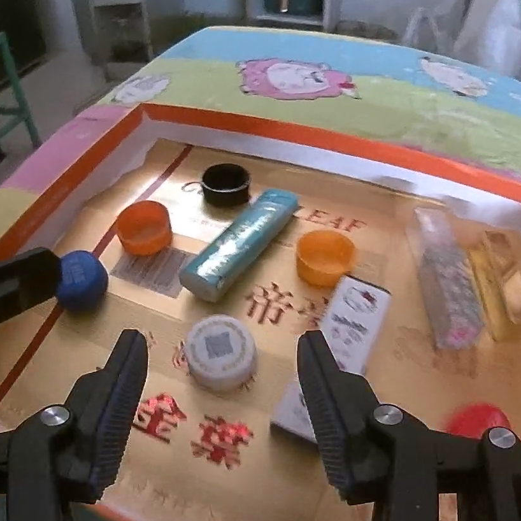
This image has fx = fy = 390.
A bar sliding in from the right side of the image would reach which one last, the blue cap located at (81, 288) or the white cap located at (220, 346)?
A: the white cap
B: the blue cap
B
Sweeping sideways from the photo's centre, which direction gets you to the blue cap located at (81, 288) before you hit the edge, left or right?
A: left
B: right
A
